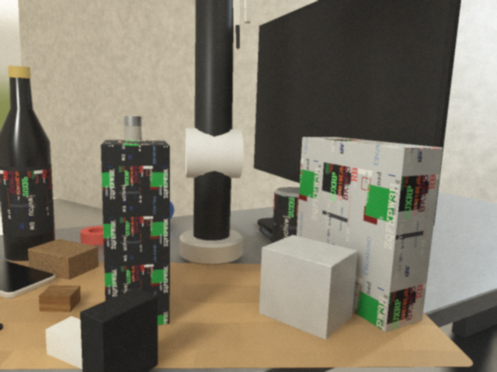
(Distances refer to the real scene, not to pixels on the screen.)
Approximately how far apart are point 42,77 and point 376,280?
4.866 m

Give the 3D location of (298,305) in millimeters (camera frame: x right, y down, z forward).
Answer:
(57, 136, 459)

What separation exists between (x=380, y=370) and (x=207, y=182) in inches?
55.75

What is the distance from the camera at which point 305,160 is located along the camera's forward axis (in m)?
0.576

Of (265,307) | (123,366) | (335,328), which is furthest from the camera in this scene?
(265,307)

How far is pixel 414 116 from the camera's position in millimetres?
578

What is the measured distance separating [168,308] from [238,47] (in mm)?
295

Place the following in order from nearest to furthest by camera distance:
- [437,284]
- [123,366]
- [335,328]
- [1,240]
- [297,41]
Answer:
[123,366] → [335,328] → [437,284] → [1,240] → [297,41]

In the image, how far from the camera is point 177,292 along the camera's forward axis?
0.546 metres

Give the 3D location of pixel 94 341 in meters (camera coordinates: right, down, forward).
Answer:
(-0.128, 0.129, 0.335)

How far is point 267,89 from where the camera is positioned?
3.279 ft

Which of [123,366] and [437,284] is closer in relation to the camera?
[123,366]

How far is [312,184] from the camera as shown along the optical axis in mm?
565

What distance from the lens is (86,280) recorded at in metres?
0.573

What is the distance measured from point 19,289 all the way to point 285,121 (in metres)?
0.621

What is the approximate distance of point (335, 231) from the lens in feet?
1.731

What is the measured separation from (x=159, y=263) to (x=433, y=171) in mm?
324

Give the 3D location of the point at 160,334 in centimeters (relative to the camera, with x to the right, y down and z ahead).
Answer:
(-9.7, 16.3, 44.2)

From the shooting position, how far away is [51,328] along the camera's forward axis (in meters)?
0.397

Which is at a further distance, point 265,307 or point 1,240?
point 1,240

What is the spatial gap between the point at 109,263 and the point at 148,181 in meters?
0.097

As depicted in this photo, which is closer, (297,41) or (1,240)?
(1,240)

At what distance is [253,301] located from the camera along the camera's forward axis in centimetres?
52.7
